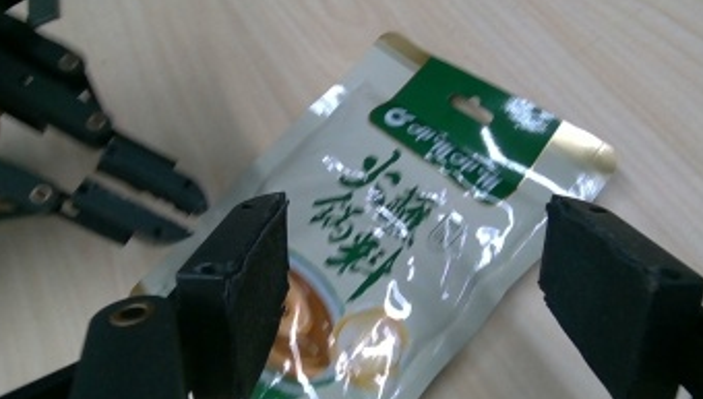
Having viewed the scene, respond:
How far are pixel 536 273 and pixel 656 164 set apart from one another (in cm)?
6.9

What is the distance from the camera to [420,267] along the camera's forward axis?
177 mm

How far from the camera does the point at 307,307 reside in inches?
7.05

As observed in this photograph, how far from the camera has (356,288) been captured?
0.178 meters

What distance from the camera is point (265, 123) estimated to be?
23.4 centimetres

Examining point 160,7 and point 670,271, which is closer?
point 670,271

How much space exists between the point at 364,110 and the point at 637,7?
142 millimetres

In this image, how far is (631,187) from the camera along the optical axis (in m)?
0.178

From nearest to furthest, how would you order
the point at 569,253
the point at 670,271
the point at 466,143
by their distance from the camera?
the point at 670,271 < the point at 569,253 < the point at 466,143

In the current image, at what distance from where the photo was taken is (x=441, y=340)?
0.571ft

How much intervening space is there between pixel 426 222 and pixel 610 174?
0.078 m

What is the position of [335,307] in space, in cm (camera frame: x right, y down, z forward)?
(-0.6, 4.2, 17.7)

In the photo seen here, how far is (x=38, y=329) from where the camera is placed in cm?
21.8

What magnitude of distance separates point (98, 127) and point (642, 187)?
0.218 metres

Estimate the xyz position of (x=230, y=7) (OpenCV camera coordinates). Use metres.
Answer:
(-0.073, -0.117, 0.274)

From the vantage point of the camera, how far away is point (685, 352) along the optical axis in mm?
66

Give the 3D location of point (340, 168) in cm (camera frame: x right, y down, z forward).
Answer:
(-0.5, -1.4, 20.1)

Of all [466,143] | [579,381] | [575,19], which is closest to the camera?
[579,381]

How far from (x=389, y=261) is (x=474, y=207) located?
41 mm

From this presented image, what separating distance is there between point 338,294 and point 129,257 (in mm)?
111

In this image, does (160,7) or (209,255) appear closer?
(209,255)

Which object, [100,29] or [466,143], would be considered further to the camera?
[100,29]

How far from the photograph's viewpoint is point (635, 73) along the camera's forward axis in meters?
0.196
